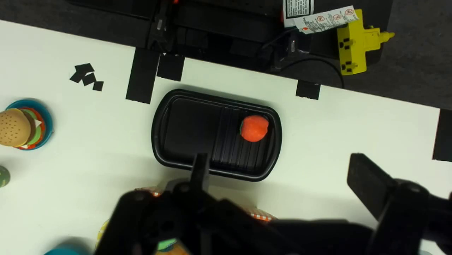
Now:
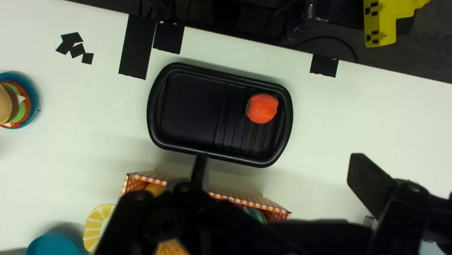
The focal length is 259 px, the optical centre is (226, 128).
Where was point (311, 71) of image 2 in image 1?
[297, 94]
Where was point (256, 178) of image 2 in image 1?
[251, 192]
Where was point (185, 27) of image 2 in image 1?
[185, 58]
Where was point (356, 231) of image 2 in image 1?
on the gripper
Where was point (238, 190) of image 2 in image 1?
[234, 203]
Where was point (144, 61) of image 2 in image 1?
[149, 88]
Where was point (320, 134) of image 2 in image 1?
[306, 150]
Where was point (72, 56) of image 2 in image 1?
[84, 84]
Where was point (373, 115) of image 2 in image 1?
[353, 133]
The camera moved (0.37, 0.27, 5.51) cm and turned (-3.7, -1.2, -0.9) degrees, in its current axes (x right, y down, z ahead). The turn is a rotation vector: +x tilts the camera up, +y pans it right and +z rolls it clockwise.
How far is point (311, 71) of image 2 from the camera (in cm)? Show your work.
Match in image 1: (297, 94)
Lens distortion: small
Corrected for the turn = (297, 94) rotated by (3.7, 1.2, 0.9) degrees = (304, 78)
Parallax in x = 304 - 311 = -7 px, too small to triangulate
Estimated depth ≈ 47.8 cm
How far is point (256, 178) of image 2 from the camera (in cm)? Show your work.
Match in image 1: (251, 192)
Lens distortion: small
Corrected for the turn = (251, 192) rotated by (3.7, 1.2, 0.9) degrees = (255, 175)
Parallax in y = 175 - 178 = -3 px, too small to triangulate
Estimated depth ≈ 50.3 cm
